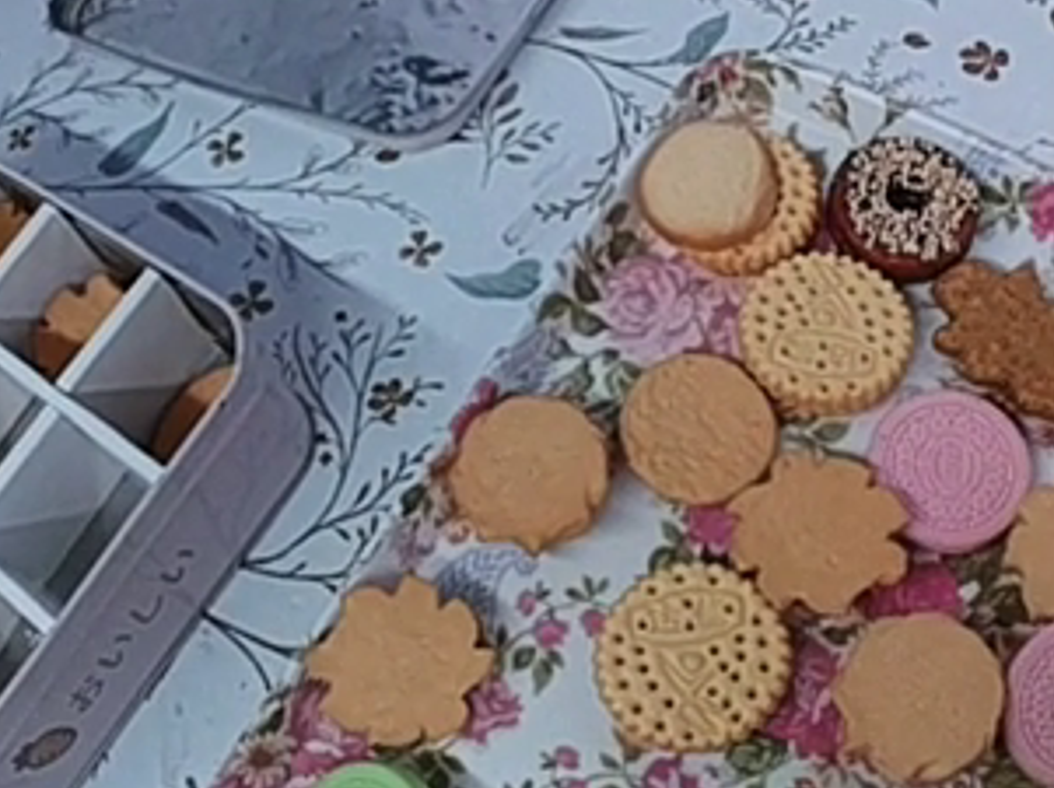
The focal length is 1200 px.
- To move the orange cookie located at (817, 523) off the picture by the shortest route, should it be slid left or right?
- Right.
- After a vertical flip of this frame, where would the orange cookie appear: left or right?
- Right.
